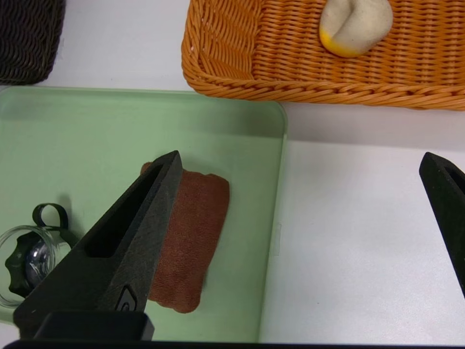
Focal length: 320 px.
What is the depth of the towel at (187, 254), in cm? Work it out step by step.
Actual size: about 12.0 cm
Endpoints: (172, 309), (210, 173)
Size in the image = sqrt((210 - 172)^2 + (309 - 173)^2) = 141 px
Depth = focal length * actual size / size in the image = 320 * 12.0 / 141 = 27.2 cm
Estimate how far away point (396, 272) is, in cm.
28.1
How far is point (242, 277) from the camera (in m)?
0.30
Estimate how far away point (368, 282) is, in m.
0.28
